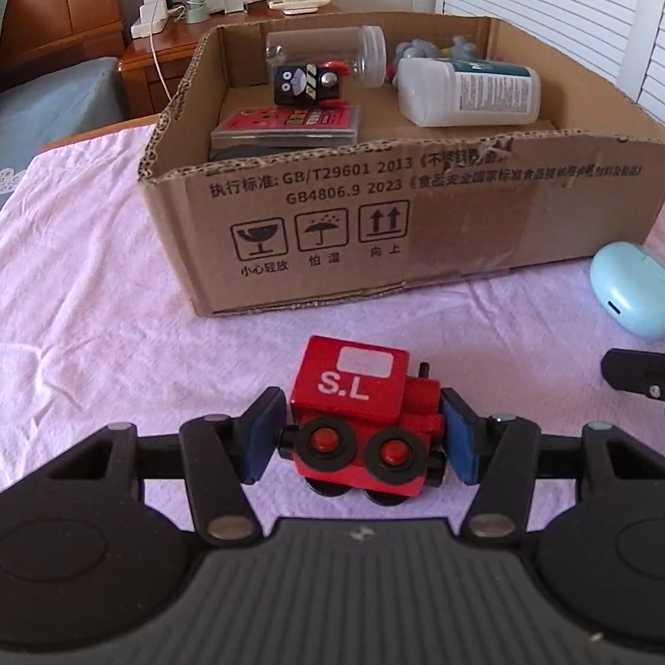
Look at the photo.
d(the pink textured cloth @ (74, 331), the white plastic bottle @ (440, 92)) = 24.2cm
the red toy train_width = 4.6cm
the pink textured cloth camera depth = 18.4cm
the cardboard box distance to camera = 16.7cm
